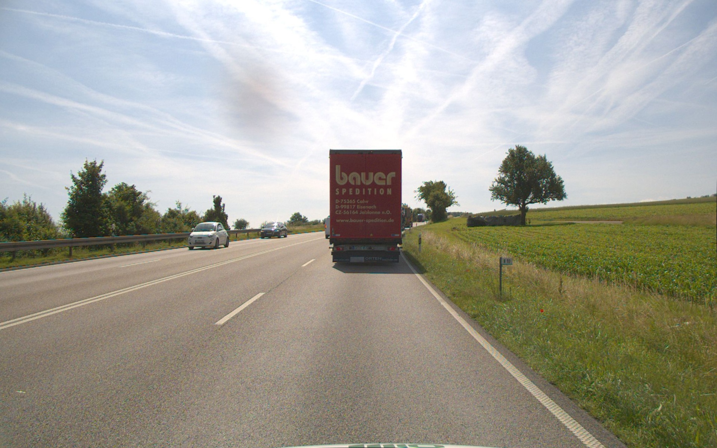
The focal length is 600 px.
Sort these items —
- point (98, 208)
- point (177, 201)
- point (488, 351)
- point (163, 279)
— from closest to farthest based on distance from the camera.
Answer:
point (488, 351)
point (163, 279)
point (98, 208)
point (177, 201)

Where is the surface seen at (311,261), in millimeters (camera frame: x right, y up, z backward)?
(-2085, -1527, -23645)

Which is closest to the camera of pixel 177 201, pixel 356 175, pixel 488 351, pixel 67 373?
pixel 67 373

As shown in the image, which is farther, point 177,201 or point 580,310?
point 177,201

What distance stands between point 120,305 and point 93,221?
24.7m

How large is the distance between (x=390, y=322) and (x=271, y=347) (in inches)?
92.1

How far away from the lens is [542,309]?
1001 cm

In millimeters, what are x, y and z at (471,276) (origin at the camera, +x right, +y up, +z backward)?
(2881, -1454, -16244)

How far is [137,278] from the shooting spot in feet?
56.1

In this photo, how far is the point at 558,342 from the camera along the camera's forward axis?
735cm

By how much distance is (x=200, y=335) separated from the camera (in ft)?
26.7

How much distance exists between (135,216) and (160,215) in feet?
11.8

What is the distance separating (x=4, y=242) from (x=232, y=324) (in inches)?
778

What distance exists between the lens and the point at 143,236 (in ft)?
108

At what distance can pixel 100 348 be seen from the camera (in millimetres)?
7336

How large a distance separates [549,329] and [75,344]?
6042 mm

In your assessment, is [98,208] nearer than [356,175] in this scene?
No

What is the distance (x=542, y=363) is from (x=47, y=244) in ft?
73.1

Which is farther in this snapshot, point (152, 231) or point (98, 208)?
point (152, 231)

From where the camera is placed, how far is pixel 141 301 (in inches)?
461

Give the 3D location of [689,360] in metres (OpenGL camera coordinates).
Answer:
(3.95, -1.63, -7.34)

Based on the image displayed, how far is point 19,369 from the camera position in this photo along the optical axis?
631cm

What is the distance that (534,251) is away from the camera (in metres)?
36.1
